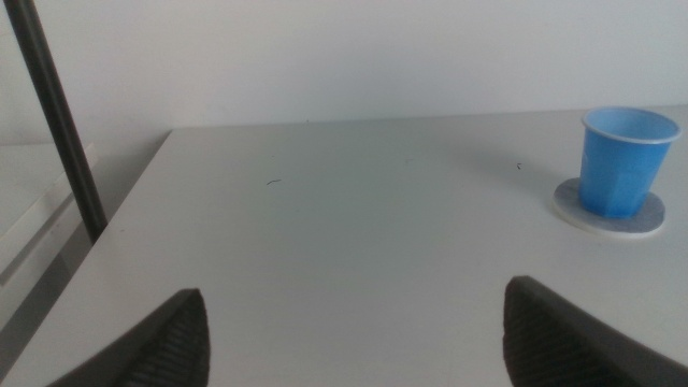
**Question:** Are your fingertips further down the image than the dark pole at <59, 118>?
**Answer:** yes

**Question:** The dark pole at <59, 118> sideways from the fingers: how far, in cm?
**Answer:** left by 24.3 cm

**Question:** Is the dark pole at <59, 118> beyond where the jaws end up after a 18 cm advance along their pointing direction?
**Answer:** yes

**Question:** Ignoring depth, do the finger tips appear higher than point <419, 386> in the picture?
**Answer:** yes

